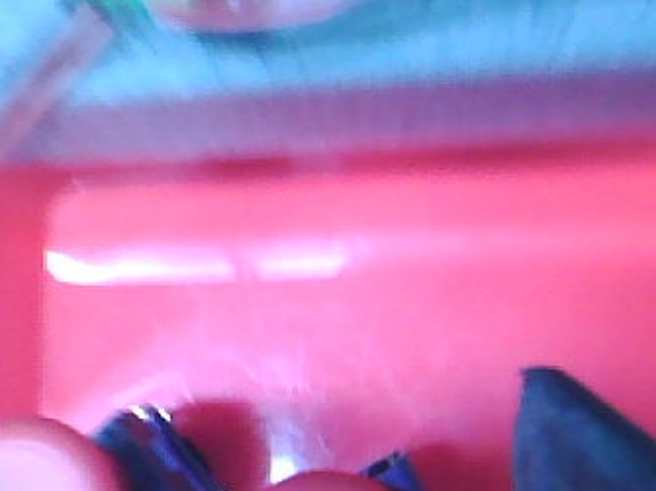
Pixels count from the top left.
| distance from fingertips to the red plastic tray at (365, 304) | 13.3cm |
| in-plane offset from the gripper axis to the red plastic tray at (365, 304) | 2.7cm right, then 4.2cm down |
